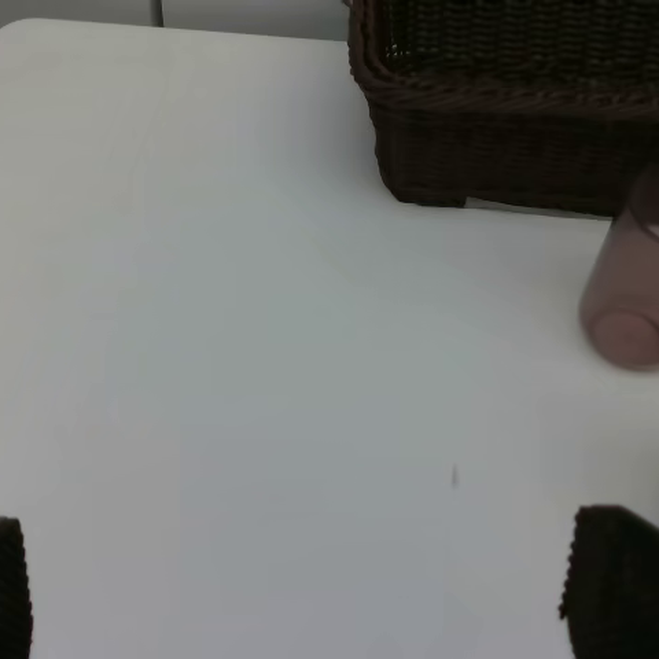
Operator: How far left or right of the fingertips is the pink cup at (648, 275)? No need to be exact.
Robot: 18 cm to the right.
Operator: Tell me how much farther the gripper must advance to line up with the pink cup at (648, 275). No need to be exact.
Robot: Approx. 28 cm.
